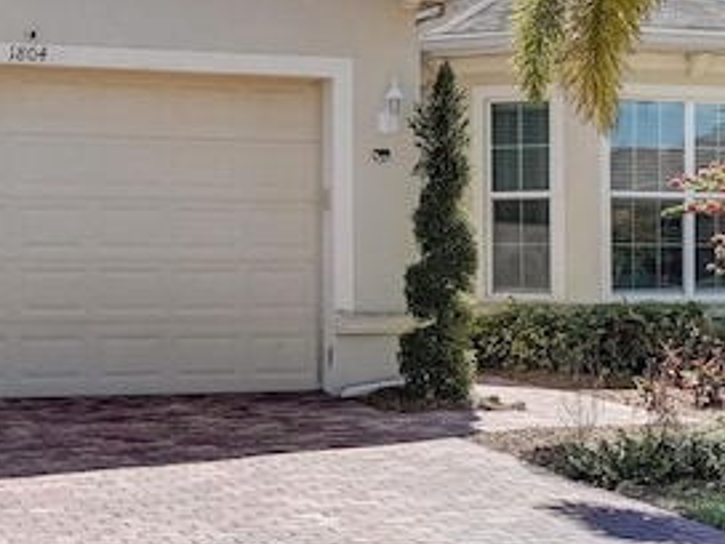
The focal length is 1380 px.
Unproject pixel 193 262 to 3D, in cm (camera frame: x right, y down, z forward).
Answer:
(-151, -8, 1228)

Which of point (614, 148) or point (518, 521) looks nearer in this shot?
point (518, 521)

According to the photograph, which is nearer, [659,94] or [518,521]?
[518,521]

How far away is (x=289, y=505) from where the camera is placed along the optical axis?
809cm

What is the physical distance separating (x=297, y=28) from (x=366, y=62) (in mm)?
713

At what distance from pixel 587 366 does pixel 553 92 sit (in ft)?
9.09

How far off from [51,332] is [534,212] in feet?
17.5

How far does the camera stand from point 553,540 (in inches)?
295

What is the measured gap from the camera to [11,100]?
11.6 m

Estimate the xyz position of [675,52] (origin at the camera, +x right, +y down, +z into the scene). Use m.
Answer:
(3.18, -2.26, 14.72)

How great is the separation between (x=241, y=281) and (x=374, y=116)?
1910mm

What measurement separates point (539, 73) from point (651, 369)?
3.68m

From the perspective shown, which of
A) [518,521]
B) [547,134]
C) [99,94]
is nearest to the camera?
[518,521]

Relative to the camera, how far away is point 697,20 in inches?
605

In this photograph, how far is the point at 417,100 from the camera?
12.7 meters

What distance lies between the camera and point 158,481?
8620 millimetres

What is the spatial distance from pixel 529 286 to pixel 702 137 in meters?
2.45

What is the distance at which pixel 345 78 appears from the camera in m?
12.4

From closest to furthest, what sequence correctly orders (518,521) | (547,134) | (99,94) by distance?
(518,521) → (99,94) → (547,134)

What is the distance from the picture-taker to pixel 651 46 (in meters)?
14.5

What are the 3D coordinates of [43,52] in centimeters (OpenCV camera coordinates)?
(-267, -185, 1135)

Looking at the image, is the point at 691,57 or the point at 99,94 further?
the point at 691,57

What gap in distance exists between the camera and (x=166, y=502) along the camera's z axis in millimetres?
8017
